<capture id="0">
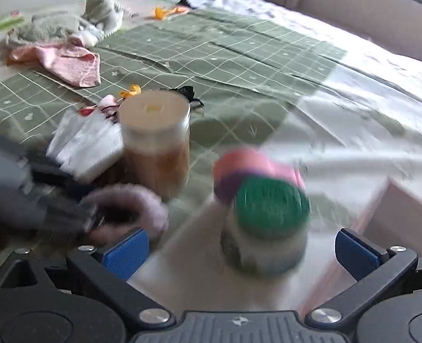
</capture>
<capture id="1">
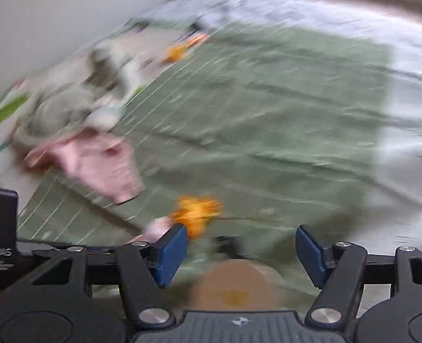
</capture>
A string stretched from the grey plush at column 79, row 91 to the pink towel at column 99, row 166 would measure 0.249 metres.
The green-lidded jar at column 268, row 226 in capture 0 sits 0.226 metres from the camera.
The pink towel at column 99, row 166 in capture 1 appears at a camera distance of 0.491 metres.
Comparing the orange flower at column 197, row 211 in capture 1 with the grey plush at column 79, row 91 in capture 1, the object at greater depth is the grey plush.
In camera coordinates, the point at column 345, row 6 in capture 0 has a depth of 1.620 metres.
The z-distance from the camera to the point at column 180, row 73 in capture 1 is 0.688 metres.
